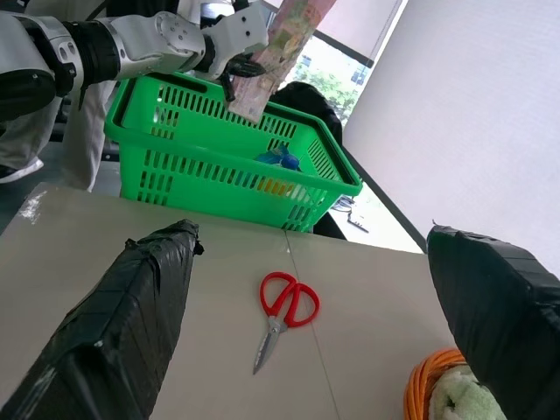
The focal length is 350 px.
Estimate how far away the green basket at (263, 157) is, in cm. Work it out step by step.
Physical size ≈ 38.8 cm
Opposite edges: (105, 127), (357, 175)
Size in the image = √((357 − 105)² + (175 − 127)²) = 257 px
Distance from the camera = focal length × physical size / size in the image = 350 × 38.8 / 257 = 52.8 cm
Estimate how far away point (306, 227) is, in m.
0.622
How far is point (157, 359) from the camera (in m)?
0.072
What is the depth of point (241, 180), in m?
0.508
